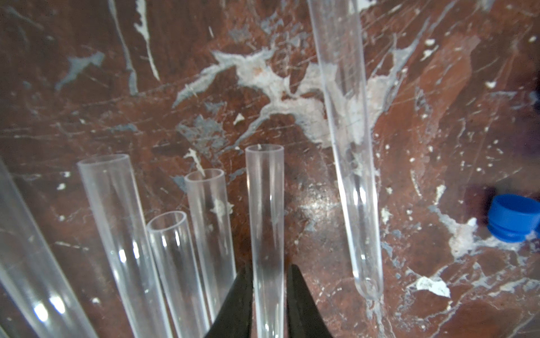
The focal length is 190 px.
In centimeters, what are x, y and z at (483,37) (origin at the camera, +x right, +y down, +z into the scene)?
(8.8, -5.0, 7.7)

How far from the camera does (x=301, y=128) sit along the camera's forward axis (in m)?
0.081

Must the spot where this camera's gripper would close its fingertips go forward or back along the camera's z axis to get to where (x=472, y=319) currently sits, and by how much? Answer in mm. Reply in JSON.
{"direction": "forward", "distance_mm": 29}

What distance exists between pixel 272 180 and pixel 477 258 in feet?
0.428

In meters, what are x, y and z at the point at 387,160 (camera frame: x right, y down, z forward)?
(0.055, -0.003, 0.088)

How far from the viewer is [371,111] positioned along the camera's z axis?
0.267 feet

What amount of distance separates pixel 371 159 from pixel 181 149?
0.084 m

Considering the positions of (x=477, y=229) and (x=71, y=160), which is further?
(x=477, y=229)

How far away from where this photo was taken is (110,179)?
0.079m

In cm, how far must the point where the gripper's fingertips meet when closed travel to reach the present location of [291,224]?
2.7

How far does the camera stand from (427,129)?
86 millimetres

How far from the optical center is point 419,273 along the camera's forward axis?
0.359ft

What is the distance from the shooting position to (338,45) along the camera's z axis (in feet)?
0.238

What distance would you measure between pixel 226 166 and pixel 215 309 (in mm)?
74

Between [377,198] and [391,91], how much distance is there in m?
0.046

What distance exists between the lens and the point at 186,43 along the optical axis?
69 millimetres

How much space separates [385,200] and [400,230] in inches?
0.80

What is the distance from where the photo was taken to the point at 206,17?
68 mm

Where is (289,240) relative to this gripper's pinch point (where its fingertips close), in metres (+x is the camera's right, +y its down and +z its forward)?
(0.010, -0.016, 0.000)

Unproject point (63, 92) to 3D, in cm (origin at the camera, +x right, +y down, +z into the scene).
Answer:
(-7.7, -2.7, 7.0)

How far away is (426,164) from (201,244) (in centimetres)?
11.4

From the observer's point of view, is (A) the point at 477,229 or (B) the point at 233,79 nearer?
(B) the point at 233,79

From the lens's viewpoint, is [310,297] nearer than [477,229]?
Yes

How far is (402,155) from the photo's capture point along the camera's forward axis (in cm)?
8.8

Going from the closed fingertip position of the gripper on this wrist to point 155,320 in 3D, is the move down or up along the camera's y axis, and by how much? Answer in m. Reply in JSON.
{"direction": "down", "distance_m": 0.025}
